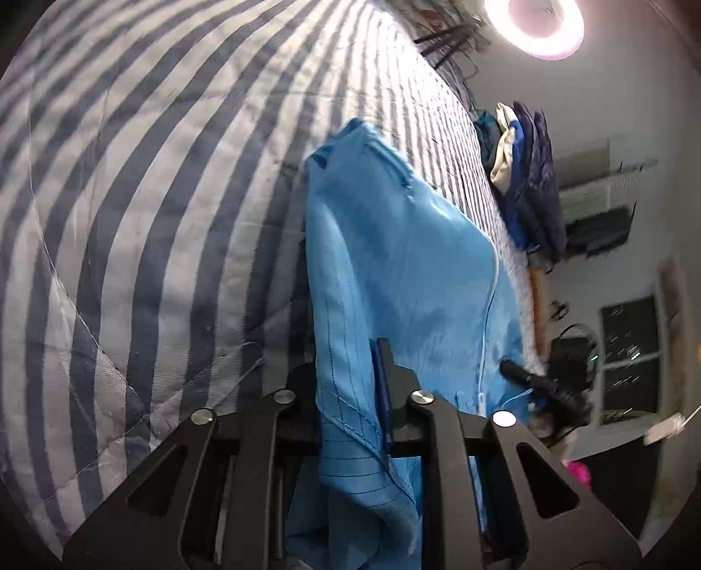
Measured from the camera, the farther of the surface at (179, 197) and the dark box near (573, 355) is the dark box near (573, 355).
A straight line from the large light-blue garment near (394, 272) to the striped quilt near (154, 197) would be 4.6 inches long.
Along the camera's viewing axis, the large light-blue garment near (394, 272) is 4.8 inches out.
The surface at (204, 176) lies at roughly 4.3 inches from the camera.
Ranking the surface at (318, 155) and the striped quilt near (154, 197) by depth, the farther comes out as the surface at (318, 155).
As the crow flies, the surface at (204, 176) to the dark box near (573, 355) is 17.9 inches.
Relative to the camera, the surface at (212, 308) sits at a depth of 4.2 inches.
